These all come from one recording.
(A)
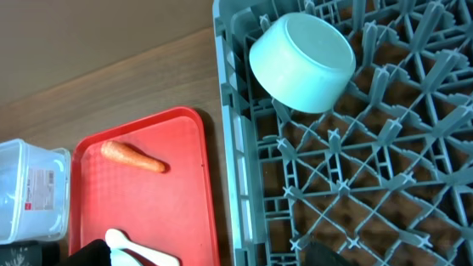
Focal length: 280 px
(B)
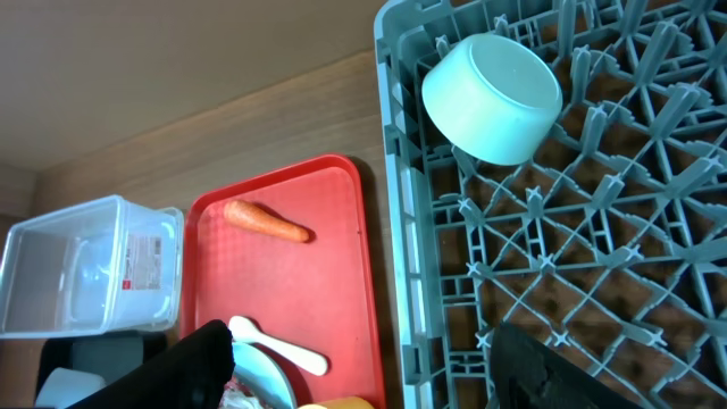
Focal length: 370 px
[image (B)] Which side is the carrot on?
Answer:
left
